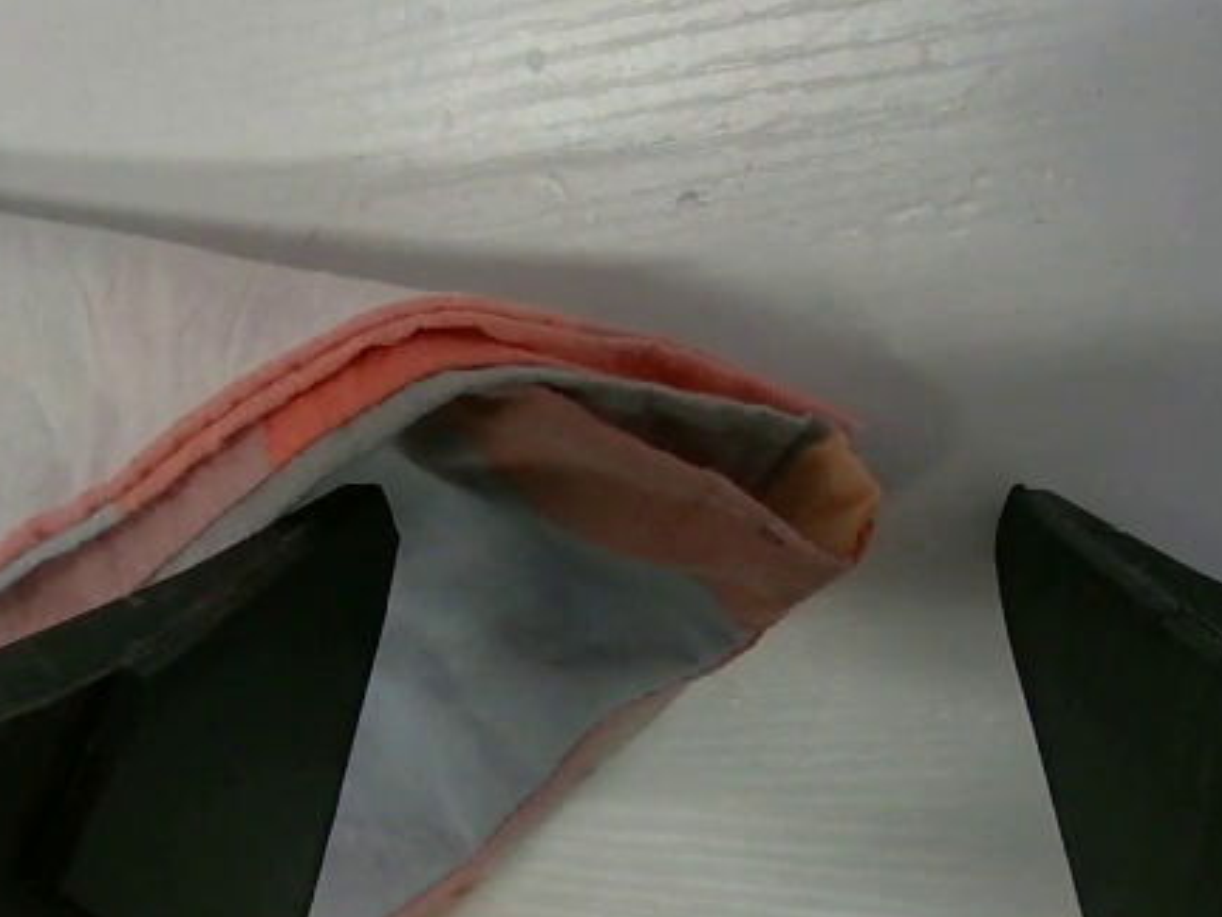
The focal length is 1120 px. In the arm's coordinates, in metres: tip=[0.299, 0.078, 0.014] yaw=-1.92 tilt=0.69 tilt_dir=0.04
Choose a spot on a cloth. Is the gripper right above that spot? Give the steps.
Cloth: pixel (49, 414)
Going straight down, the gripper lands at: (689, 511)
Error right in the picture ≈ -0.106 m
Error up in the picture ≈ 0.006 m
Picture right, in the arm's axes = (cos(yaw), sin(yaw)) = (cos(-1.92), sin(-1.92)) = (-0.342, -0.940)
Picture up, in the arm's axes = (-sin(yaw), cos(yaw)) = (0.940, -0.342)
Move = error right · picture right + error up · picture up = -0.106 · (-0.342, -0.940) + 0.006 · (0.940, -0.342) = (0.042, 0.098) m
Goal = tip + move = (0.299, 0.078) + (0.042, 0.098) = (0.341, 0.176) m
Length of the move = √(0.042² + 0.098²) = 0.107 m
Lined up (within 0.02 m)? 0.107 ≥ 0.02, so no
